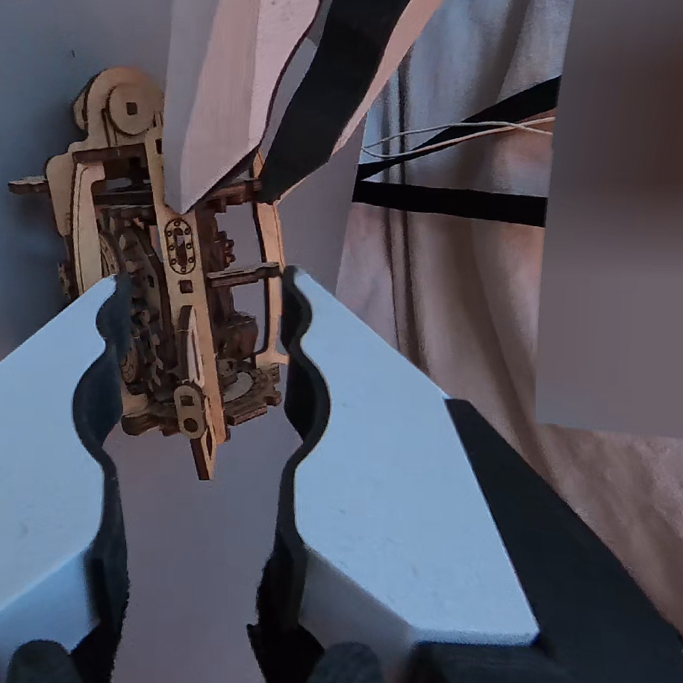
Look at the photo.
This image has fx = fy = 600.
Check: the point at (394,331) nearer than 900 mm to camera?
yes

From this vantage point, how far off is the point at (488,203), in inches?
11.8

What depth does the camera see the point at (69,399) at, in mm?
87

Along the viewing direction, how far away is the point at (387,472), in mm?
85

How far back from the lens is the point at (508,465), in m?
0.089

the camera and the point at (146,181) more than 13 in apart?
no

